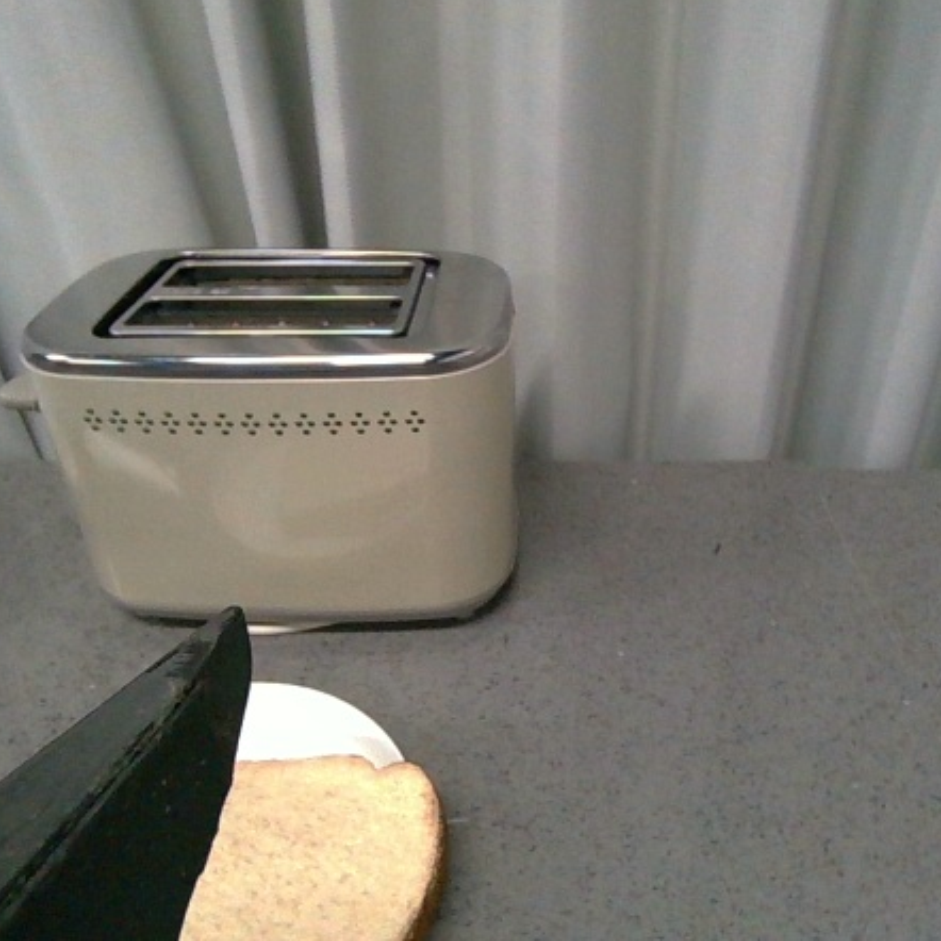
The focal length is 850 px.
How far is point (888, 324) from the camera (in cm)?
61.6
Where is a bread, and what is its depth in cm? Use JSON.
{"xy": [320, 846], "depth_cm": 35.8}
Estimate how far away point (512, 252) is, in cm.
60.8
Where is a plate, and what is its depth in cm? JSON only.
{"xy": [311, 724], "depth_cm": 42.7}
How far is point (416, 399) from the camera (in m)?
0.411
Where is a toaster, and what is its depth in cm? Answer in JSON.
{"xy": [286, 454], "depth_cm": 42.6}
